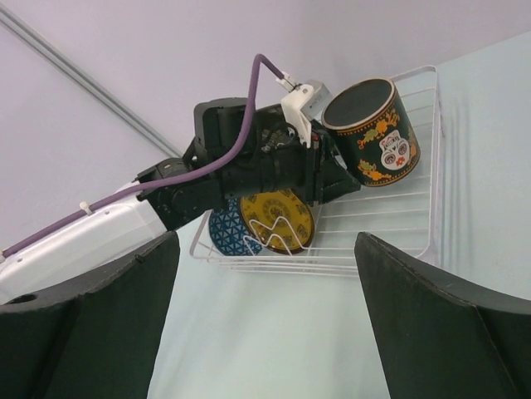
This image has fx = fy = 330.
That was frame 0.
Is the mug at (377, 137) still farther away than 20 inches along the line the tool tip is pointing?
no
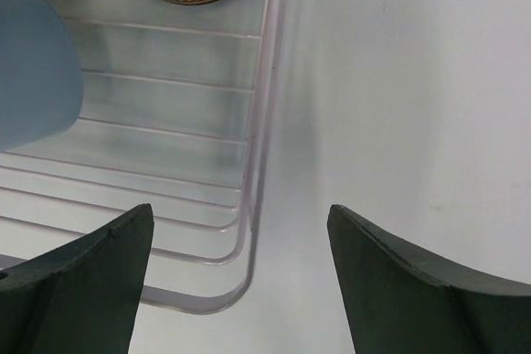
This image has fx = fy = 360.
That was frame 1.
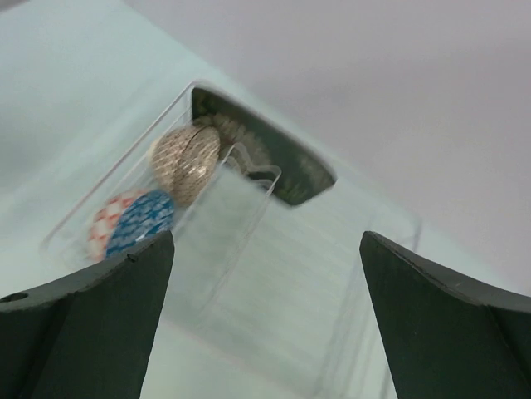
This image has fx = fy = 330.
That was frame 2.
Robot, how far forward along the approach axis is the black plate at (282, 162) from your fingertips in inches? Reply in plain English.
That'd be 8.2 inches.
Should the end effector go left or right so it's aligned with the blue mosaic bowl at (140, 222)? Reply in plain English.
Left for the blue mosaic bowl at (140, 222).
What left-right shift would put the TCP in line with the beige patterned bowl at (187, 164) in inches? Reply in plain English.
4.1 inches left, roughly.
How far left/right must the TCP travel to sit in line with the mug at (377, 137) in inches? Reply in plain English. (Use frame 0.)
Roughly 5.2 inches right.
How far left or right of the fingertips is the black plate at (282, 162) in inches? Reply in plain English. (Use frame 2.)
Something like 0.8 inches right.
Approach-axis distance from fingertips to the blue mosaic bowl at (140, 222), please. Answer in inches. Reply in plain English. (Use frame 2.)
About 5.0 inches along the axis.
